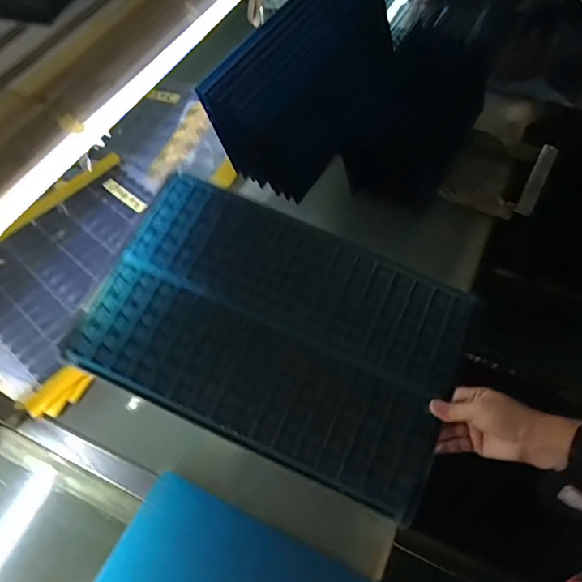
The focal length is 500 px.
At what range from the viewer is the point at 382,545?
23.31 inches

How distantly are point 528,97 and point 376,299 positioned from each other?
0.69m

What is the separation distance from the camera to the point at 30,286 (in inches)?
30.78

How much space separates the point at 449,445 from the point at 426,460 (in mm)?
34

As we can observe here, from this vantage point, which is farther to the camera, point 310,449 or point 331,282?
point 331,282

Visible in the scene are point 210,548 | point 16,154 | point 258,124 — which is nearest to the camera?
point 16,154

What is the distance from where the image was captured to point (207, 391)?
22.66 inches

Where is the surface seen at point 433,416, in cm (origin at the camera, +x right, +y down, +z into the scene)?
(16.5, 14.5, 57.6)

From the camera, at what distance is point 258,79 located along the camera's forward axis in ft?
2.49

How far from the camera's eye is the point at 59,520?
1.936 ft

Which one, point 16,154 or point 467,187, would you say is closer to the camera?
point 16,154

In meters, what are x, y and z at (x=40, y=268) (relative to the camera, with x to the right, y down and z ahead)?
(-0.401, -0.036, 0.798)

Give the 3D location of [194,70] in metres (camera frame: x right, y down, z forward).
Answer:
(-0.198, -0.450, 1.017)

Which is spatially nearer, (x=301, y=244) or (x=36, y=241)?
(x=301, y=244)

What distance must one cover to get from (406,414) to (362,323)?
0.12 meters

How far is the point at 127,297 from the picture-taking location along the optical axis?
0.61m

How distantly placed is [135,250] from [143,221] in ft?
0.14

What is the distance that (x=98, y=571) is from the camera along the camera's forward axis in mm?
582

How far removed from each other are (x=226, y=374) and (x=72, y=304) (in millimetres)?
323

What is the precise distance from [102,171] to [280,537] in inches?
26.22

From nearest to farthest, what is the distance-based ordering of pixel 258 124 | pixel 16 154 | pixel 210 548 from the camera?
pixel 16 154 < pixel 210 548 < pixel 258 124

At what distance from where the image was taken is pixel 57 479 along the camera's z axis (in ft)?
2.06

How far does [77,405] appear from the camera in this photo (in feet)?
2.23
